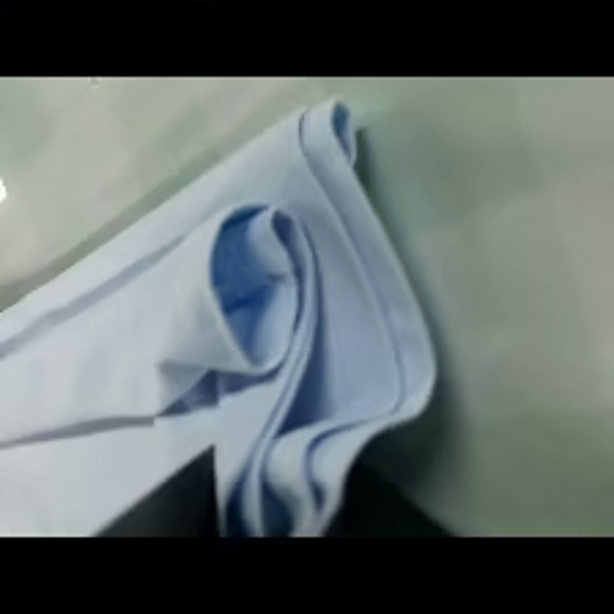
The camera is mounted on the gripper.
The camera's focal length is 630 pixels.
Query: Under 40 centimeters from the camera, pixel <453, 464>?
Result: yes
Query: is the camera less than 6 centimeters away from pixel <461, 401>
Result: no
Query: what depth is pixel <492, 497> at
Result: 15.4 centimeters
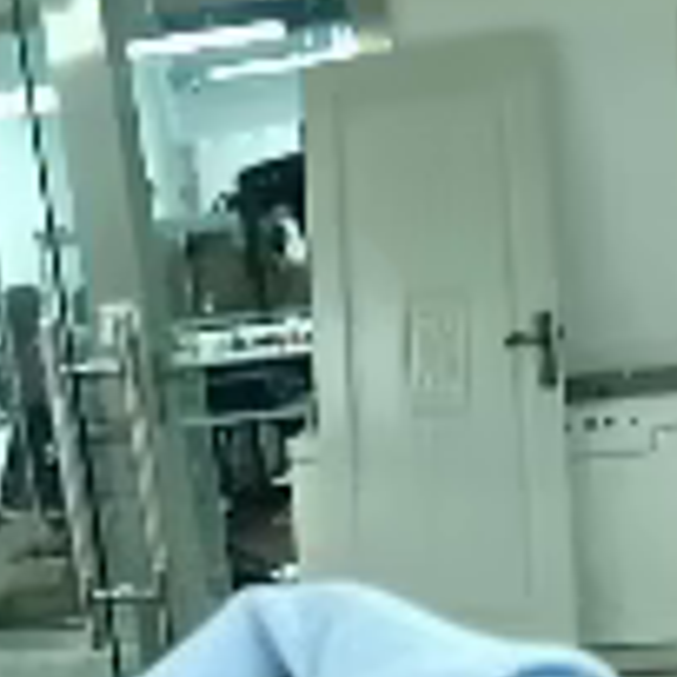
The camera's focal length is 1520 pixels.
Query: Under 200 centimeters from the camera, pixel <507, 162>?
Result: no
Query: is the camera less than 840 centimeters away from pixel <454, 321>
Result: yes
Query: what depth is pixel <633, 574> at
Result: 434.1 centimeters
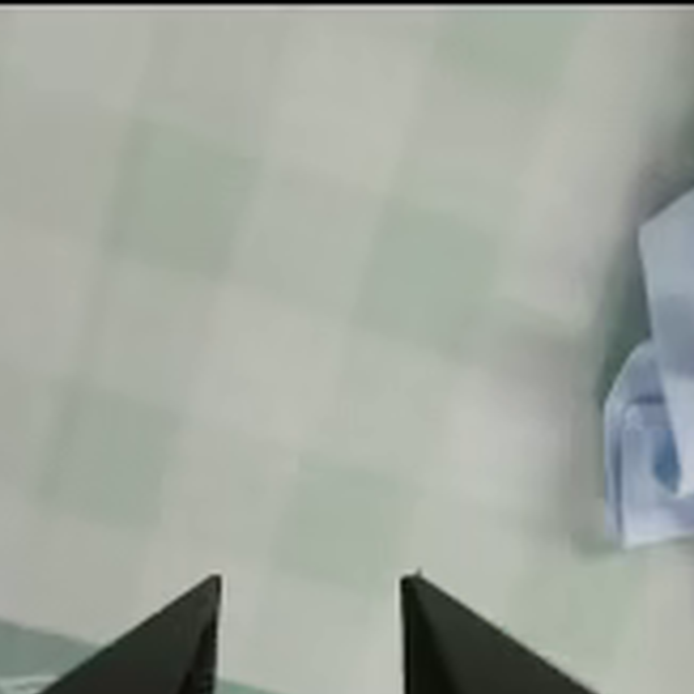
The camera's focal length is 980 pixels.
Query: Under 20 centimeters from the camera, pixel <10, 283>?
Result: no
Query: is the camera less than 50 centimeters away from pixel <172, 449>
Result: yes
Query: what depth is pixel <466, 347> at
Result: 31.5 centimeters
